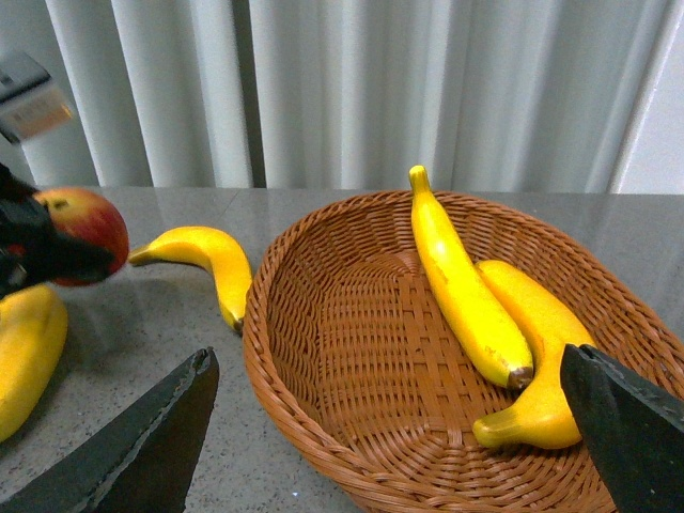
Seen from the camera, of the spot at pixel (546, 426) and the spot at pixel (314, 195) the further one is the spot at pixel (314, 195).
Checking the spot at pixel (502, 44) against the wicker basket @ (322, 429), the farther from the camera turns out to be the spot at pixel (502, 44).
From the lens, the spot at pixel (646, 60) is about 557 millimeters away.
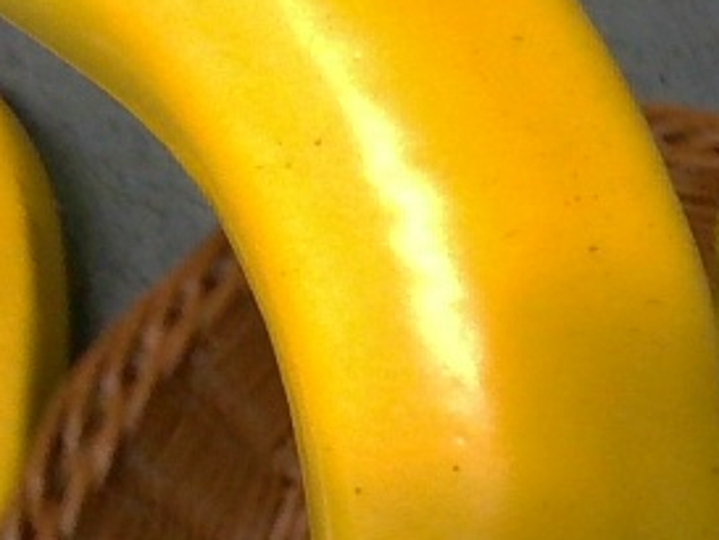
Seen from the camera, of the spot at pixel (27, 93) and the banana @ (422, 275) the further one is the spot at pixel (27, 93).
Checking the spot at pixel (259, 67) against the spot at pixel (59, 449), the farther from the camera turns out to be the spot at pixel (59, 449).
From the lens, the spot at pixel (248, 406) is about 250 millimeters away.
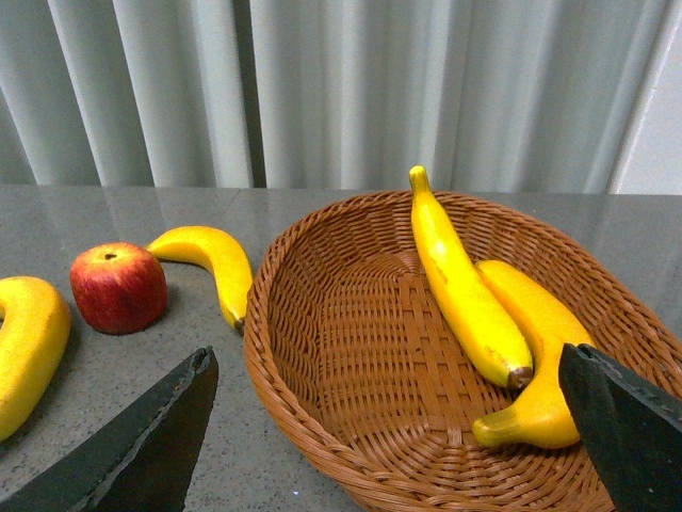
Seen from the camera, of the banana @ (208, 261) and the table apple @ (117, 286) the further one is the banana.
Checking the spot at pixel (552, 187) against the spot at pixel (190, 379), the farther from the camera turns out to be the spot at pixel (552, 187).
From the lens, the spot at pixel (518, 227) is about 390 millimeters away.
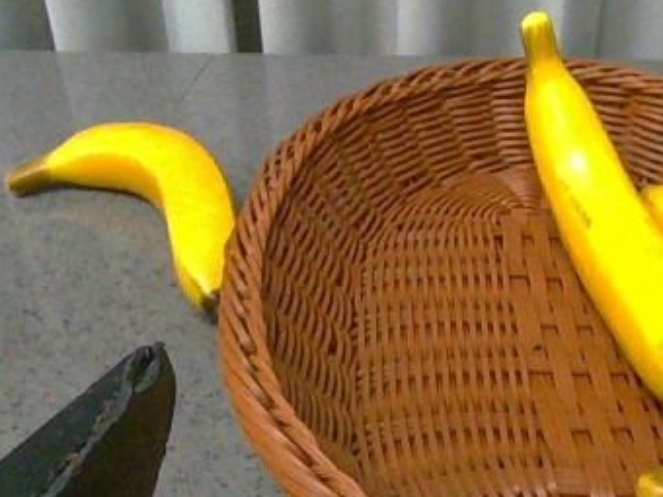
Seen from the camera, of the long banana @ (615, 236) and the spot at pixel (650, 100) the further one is the spot at pixel (650, 100).
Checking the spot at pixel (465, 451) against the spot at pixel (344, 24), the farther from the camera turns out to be the spot at pixel (344, 24).
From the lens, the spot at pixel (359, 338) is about 326 millimeters away.
